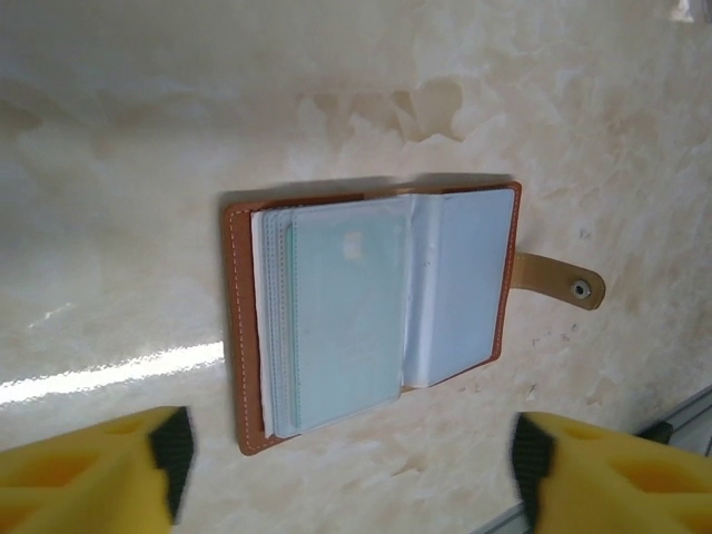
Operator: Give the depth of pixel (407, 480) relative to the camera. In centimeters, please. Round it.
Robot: 25 centimeters
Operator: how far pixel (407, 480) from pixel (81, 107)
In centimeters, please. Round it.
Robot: 24 centimeters
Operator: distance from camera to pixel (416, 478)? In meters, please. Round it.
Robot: 0.26 meters
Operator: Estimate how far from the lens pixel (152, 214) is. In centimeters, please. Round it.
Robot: 14 centimeters
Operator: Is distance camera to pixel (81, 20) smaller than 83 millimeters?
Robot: No
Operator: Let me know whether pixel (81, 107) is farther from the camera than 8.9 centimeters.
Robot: Yes
